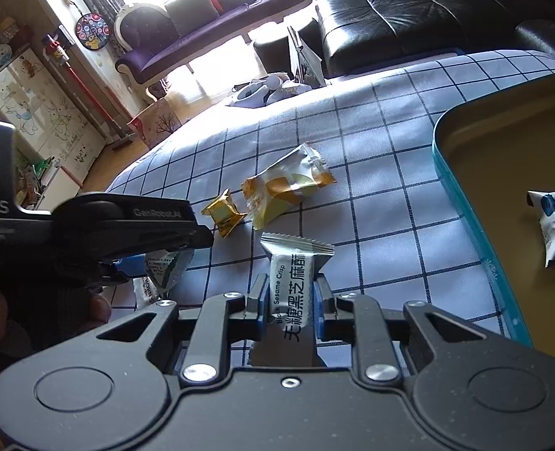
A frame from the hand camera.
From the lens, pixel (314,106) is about 29cm away.
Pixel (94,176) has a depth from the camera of 217cm.
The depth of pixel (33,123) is 174cm.
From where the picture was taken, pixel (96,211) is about 13cm away.
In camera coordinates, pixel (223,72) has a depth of 234cm.
